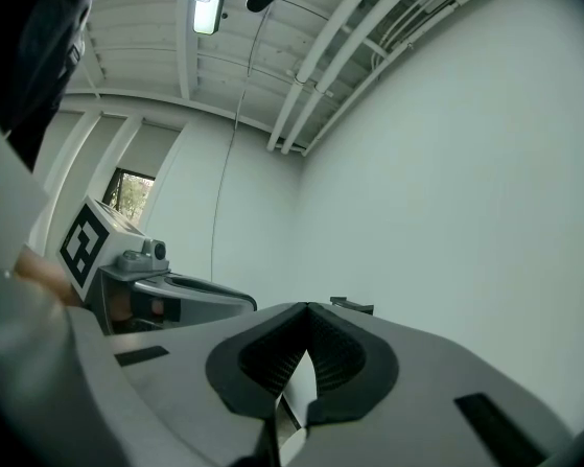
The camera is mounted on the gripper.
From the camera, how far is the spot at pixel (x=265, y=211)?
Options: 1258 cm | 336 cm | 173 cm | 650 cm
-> 173 cm
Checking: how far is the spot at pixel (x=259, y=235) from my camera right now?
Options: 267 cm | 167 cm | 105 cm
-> 167 cm
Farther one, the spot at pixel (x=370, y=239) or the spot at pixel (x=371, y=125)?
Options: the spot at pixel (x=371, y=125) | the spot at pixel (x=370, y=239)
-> the spot at pixel (x=371, y=125)
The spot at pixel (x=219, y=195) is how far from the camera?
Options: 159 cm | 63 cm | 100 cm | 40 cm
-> 159 cm
